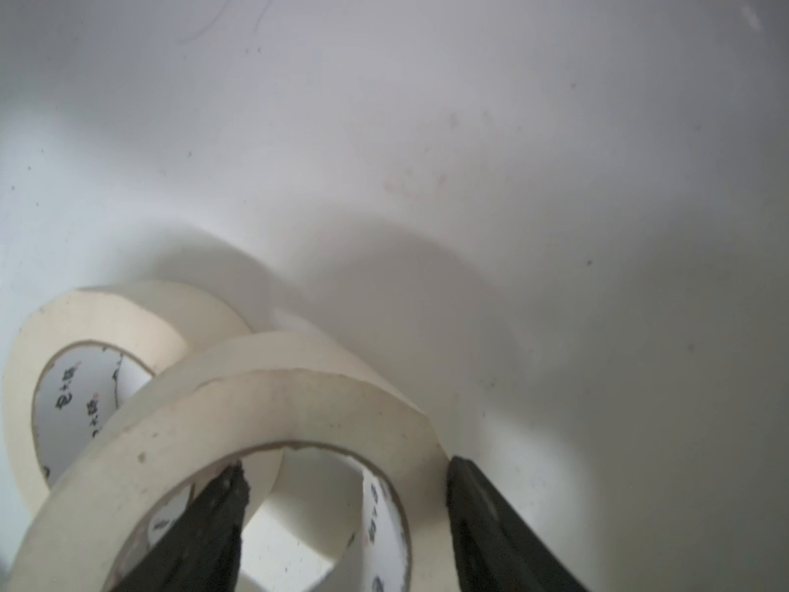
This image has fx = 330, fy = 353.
1. Does the art tape roll @ (69, 389) lie left or right of the jaws?
Compared with the jaws, the art tape roll @ (69, 389) is off to the left.
2. Would moving the gripper 4.2 inches in its pointing direction leave it still before the art tape roll @ (69, 389)? Reply YES or NO.
NO
